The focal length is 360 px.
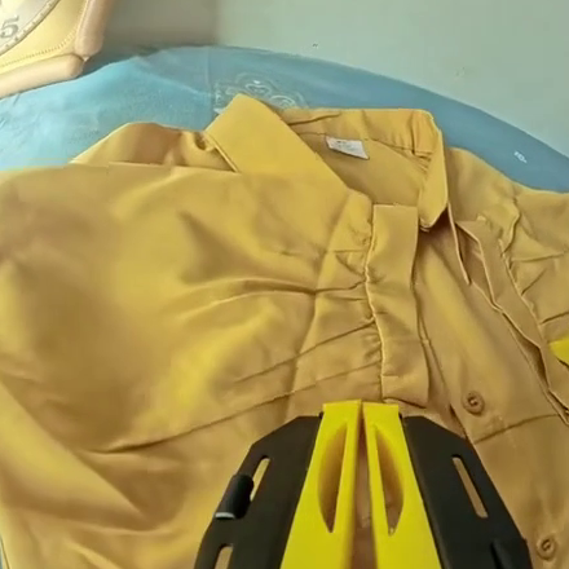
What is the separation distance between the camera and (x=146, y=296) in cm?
19.8

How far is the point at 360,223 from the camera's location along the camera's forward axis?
247mm

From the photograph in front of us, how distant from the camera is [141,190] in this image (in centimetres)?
23.7

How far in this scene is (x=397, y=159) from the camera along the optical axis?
356 mm

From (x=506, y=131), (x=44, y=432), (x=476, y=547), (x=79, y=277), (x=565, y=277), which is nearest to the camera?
(x=476, y=547)

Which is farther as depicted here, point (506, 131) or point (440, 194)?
point (506, 131)

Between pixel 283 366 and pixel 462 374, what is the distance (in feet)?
0.387

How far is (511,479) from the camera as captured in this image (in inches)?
6.56

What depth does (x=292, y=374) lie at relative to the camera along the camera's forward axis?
187 millimetres

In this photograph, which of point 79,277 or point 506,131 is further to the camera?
point 506,131

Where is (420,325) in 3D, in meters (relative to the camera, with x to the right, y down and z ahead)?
(0.090, 0.024, 0.231)

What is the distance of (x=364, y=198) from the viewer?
249 millimetres

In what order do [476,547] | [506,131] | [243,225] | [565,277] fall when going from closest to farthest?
[476,547] → [243,225] → [565,277] → [506,131]

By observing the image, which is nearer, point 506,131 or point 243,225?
point 243,225

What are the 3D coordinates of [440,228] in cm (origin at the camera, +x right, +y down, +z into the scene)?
(12.6, -5.3, 29.2)

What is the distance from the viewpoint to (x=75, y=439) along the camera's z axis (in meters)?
0.134

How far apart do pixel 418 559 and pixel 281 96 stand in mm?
451

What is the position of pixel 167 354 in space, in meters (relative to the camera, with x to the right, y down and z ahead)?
(-0.060, 0.032, 0.180)

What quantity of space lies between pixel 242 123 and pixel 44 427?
0.248m

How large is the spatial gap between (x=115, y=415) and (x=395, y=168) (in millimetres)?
315

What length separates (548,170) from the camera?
1.700 feet

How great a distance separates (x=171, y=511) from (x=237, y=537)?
0.078 meters

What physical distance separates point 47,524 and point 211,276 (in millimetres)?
148
